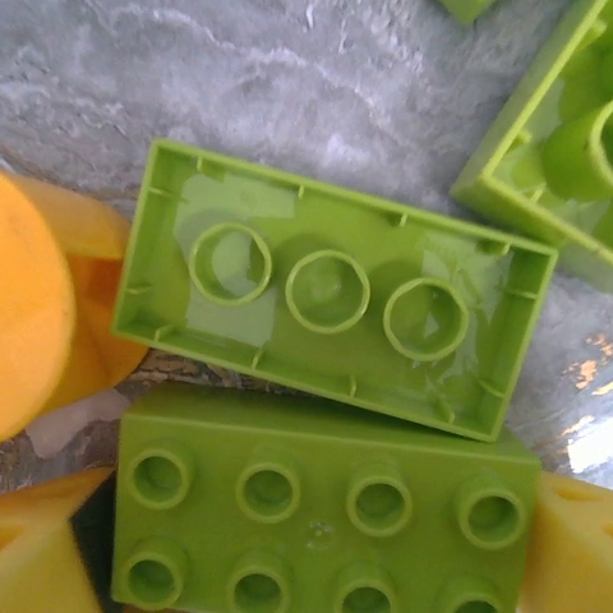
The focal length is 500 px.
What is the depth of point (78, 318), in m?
0.063
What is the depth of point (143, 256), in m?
0.079
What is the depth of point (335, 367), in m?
0.083
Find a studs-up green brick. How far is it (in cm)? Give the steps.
Location: (264, 503)
Endpoints: (118, 495), (531, 514)
Size in the image = √((531 − 118)² + (514 − 495)²) = 413 px
Physical size ≈ 6.1 cm
Distance = focal length × physical size ÷ size in the image = 500 × 6.1 ÷ 413 = 7.4 cm
